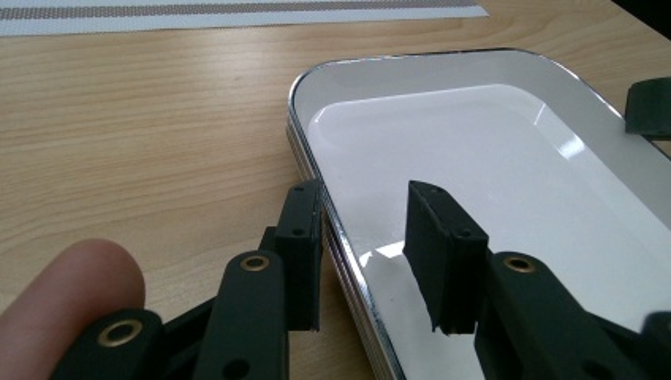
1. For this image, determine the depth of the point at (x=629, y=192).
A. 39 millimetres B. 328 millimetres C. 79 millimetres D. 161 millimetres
D. 161 millimetres
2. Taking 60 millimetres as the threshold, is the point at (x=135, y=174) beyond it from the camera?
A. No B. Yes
B. Yes
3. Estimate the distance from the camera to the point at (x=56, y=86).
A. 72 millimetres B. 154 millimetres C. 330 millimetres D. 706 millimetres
B. 154 millimetres
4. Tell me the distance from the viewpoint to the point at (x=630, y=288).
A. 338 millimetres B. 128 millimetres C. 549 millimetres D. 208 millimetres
B. 128 millimetres
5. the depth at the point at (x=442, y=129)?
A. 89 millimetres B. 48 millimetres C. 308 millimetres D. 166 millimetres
D. 166 millimetres
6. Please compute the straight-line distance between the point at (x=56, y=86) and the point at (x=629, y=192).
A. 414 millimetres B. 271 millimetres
B. 271 millimetres
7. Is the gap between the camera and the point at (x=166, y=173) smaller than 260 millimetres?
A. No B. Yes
B. Yes
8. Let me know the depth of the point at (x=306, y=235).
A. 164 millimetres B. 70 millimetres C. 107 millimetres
B. 70 millimetres
